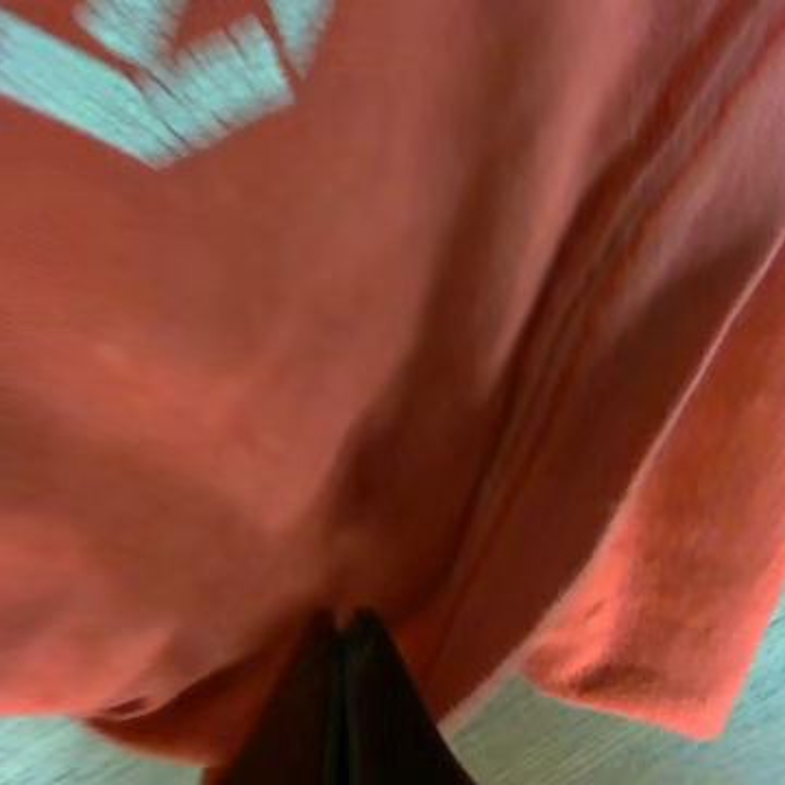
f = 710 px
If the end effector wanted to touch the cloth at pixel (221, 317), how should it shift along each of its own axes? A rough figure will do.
Left 21 mm, up 32 mm, forward 39 mm.
